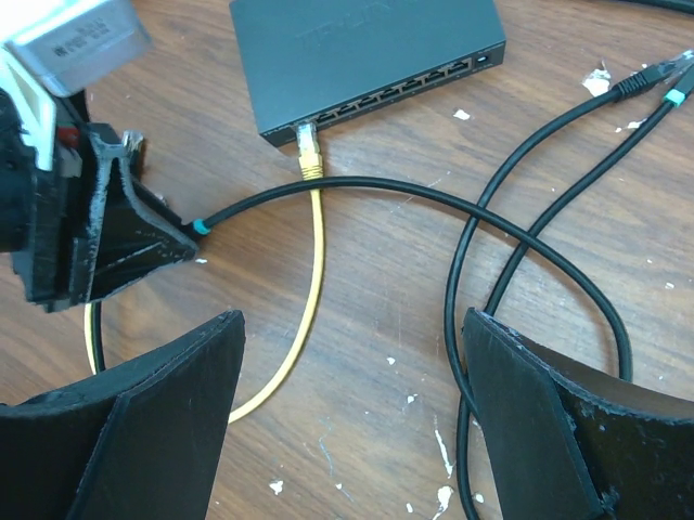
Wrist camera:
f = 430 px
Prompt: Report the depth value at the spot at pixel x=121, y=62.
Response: 6.3 in.

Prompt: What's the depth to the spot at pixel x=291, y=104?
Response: 10.6 in.

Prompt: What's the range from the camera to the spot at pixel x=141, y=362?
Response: 3.7 in.

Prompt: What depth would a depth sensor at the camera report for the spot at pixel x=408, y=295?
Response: 10.5 in.

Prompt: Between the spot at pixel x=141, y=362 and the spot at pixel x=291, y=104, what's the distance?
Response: 8.5 in.

